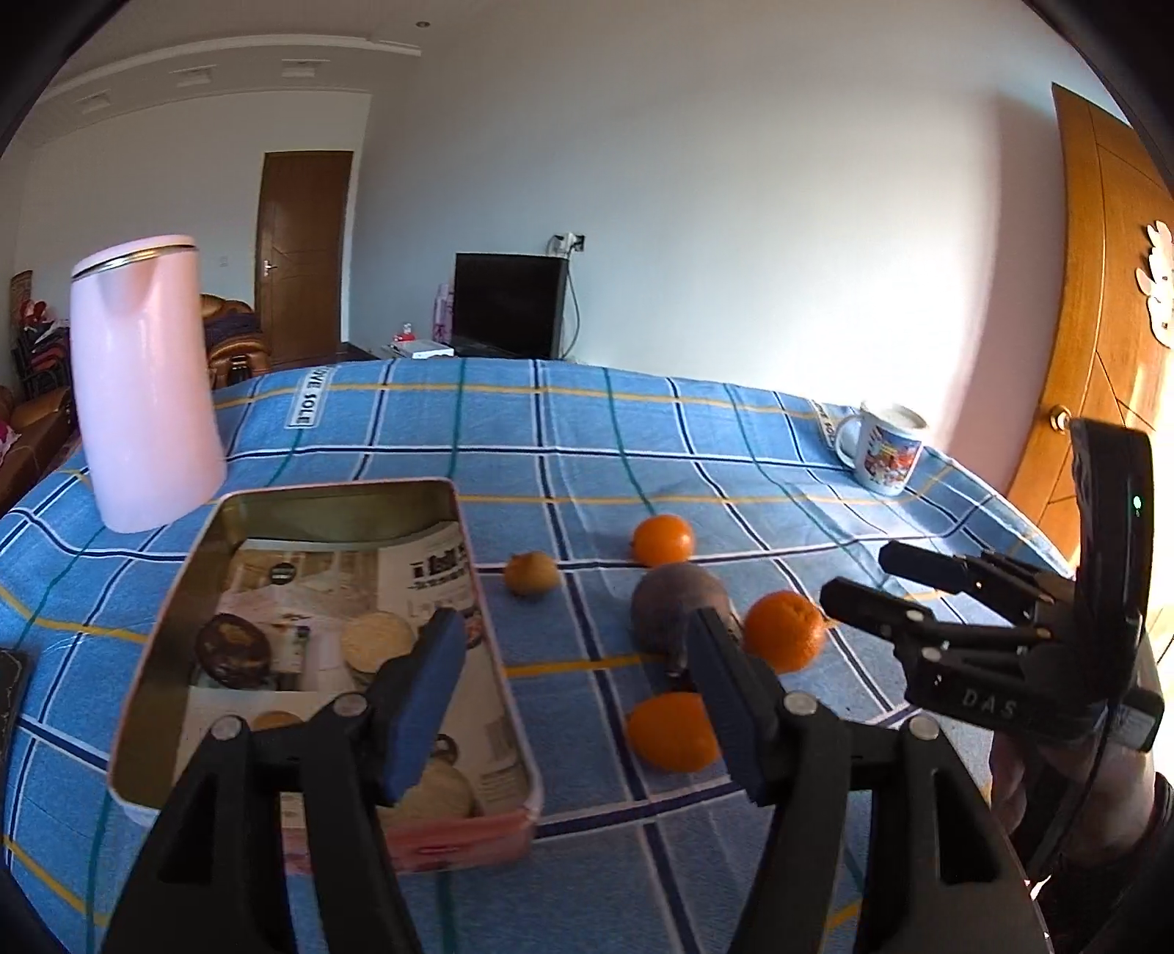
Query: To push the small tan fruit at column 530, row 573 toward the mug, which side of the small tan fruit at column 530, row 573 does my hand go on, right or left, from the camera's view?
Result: Left.
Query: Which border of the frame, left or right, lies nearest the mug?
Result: Right.
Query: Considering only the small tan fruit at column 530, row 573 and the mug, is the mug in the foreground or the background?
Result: The background.
